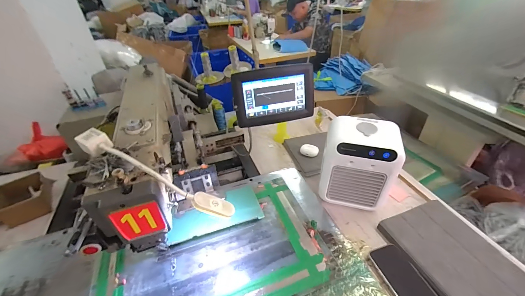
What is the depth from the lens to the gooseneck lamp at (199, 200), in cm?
41.5
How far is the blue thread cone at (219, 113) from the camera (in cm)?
108.0
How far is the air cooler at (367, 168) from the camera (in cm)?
58.1
